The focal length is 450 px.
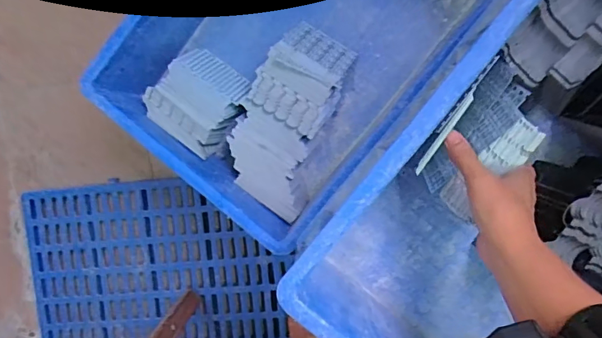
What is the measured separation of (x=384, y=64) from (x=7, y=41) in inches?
30.09

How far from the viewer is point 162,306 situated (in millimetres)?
913

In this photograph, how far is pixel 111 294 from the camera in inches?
35.75

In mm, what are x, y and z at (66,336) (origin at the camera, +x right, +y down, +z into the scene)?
(-487, 350, 938)

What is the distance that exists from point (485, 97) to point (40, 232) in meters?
0.875

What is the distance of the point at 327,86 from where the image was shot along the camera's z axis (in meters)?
0.636

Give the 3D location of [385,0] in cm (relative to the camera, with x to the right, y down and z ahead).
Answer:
(12.8, -25.7, 68.4)

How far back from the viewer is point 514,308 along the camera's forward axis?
353mm

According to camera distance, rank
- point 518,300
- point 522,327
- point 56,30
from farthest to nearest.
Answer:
1. point 56,30
2. point 518,300
3. point 522,327

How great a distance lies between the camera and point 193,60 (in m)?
0.676

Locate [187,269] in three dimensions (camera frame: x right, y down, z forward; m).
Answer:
(-0.224, 0.198, 0.888)

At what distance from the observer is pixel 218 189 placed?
576mm

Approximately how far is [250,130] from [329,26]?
0.204m

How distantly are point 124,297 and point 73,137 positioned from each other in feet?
1.115

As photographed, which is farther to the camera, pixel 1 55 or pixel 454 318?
pixel 1 55

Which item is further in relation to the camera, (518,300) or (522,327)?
(518,300)

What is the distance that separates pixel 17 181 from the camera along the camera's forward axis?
3.096ft

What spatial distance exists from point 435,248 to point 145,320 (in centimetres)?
64.0

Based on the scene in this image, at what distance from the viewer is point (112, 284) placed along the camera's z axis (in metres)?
0.909

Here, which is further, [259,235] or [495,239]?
[259,235]

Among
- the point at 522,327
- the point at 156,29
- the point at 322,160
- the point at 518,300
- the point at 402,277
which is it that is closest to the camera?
the point at 522,327

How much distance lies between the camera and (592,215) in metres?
0.436

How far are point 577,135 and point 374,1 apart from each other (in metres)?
0.342
